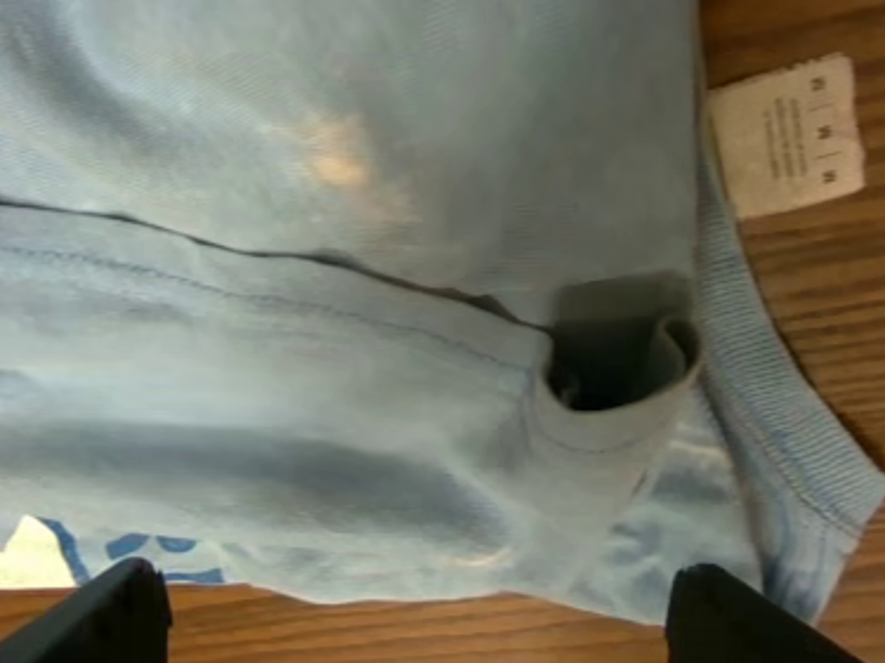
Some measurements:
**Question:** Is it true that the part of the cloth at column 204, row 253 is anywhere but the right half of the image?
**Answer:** yes

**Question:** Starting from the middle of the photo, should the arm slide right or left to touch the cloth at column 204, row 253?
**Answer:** left

